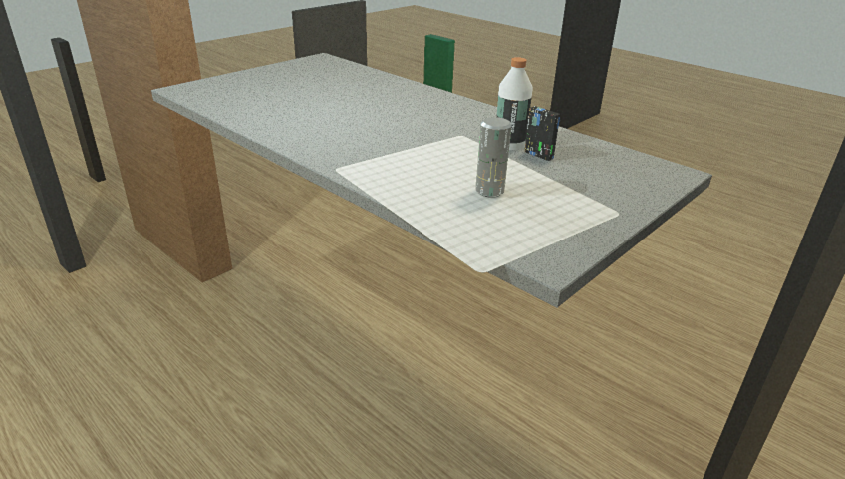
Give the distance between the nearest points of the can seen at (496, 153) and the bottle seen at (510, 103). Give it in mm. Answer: roughly 180 mm
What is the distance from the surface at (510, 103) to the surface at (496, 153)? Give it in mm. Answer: roughly 233 mm
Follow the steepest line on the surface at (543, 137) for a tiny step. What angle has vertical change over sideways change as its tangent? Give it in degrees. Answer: roughly 90 deg
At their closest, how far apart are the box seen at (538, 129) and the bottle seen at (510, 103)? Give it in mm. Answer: roughly 15 mm
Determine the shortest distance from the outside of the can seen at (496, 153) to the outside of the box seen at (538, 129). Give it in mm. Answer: roughly 170 mm
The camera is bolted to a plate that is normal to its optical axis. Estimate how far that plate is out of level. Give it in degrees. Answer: roughly 59 deg
